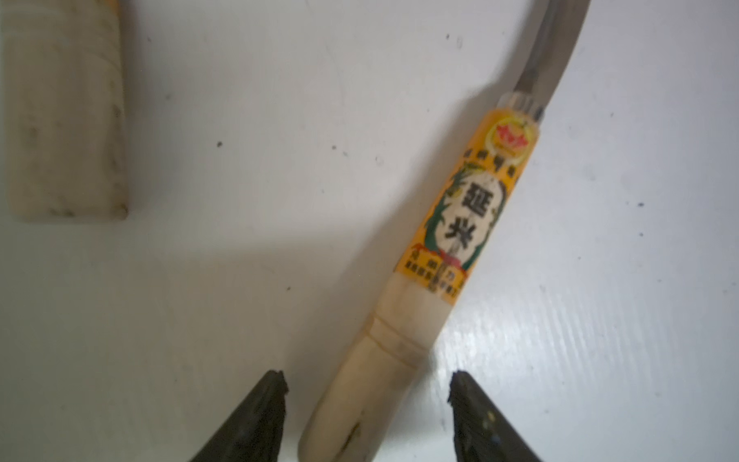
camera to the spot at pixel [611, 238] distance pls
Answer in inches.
I'd say 4.4 inches.
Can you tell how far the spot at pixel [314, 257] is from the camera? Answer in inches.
Close to 3.9 inches.
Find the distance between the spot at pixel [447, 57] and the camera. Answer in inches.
Maybe 4.0 inches.
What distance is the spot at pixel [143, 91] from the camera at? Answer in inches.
Approximately 3.6 inches.
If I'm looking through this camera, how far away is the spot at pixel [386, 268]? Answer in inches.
Roughly 4.1 inches.
